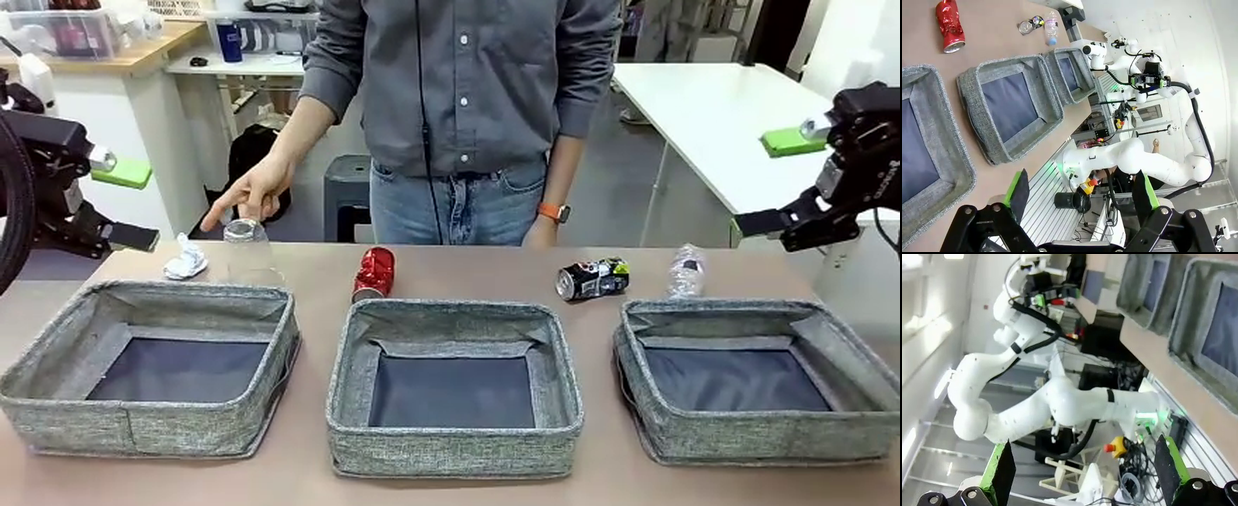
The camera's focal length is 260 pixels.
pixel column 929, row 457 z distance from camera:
326 cm.
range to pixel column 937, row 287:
334 cm.
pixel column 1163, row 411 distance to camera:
88 cm.
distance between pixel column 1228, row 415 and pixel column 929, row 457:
376 cm.
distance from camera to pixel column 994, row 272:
533 cm.
